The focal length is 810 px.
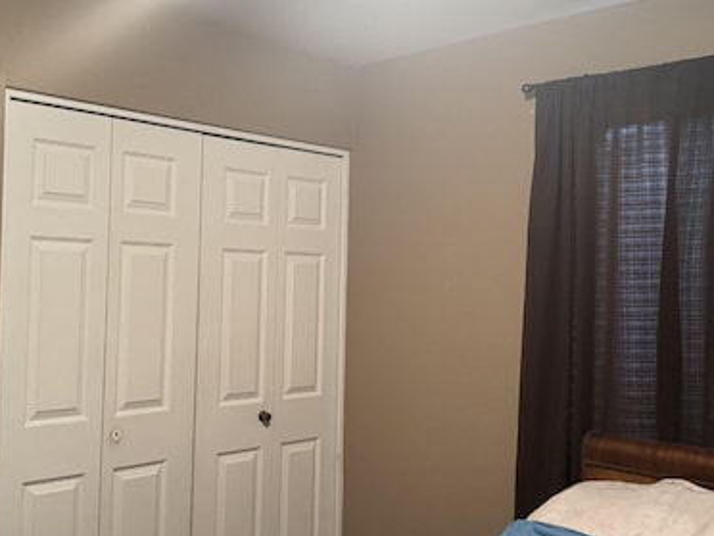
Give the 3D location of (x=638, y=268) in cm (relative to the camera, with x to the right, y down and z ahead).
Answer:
(94, 0, 273)

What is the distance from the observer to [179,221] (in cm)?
306

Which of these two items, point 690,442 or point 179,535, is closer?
point 690,442

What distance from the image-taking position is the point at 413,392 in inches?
135

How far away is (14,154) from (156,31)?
710 millimetres

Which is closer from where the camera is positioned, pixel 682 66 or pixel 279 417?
pixel 682 66

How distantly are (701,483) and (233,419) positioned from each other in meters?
1.73

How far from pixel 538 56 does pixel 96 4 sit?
1.62 meters

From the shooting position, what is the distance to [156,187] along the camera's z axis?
299 centimetres

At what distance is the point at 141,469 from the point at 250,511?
57 cm

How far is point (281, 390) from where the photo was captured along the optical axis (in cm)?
344

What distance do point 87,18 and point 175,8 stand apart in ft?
1.12

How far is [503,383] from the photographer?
3132mm

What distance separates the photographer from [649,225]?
271 centimetres

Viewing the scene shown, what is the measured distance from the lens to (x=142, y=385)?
117 inches

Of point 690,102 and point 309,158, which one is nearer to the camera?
point 690,102

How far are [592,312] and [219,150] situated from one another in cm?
154

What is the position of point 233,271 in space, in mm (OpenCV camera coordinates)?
(-499, 15, 3251)

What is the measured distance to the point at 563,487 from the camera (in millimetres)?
2830

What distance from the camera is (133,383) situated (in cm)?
295

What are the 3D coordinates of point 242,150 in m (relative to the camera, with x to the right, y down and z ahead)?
(-0.46, -0.48, 3.28)
